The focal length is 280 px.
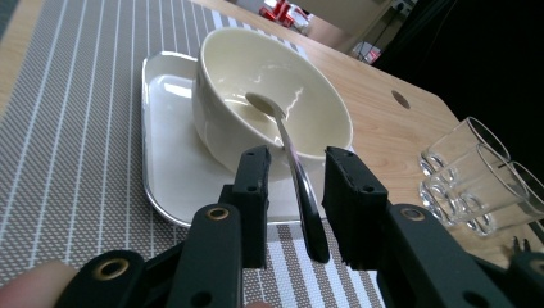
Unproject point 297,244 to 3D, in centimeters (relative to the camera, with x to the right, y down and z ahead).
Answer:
(2.0, 6.7, 20.5)

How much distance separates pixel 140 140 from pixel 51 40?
0.329 feet

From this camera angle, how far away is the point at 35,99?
166mm

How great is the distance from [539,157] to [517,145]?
78 millimetres

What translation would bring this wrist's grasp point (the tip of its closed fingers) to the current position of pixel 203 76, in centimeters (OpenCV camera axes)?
(-4.8, -4.9, 4.1)

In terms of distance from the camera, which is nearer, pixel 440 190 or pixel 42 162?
pixel 42 162

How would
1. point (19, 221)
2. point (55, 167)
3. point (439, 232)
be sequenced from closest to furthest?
point (439, 232) → point (19, 221) → point (55, 167)

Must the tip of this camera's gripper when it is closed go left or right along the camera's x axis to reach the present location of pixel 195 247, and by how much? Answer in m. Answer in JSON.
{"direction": "left", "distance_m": 0.026}

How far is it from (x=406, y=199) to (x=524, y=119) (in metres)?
1.107

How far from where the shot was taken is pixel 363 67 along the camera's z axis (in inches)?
20.99

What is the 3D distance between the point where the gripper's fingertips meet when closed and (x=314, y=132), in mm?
119

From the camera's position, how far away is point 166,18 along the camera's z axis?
0.938 feet

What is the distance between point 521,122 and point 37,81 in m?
1.426

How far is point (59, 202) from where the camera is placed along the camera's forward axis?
14.2 centimetres

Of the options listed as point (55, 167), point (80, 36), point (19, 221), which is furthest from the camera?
point (80, 36)

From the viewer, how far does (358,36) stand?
1906 mm

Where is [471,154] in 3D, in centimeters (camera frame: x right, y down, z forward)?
(22.4, 0.2, 30.7)

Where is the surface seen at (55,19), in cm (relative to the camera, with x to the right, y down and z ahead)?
(-16.4, -10.2, 21.0)

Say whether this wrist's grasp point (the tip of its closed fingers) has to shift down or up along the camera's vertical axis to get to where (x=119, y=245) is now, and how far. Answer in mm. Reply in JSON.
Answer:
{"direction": "down", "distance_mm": 42}

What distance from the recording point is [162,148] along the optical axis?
191mm

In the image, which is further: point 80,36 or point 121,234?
point 80,36

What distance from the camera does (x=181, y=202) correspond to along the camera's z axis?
17.7cm

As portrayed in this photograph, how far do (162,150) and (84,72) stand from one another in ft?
0.266

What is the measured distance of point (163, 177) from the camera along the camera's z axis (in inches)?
7.03

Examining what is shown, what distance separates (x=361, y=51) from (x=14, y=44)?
218.6cm

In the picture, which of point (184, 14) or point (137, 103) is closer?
point (137, 103)

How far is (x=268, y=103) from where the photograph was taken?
0.769ft
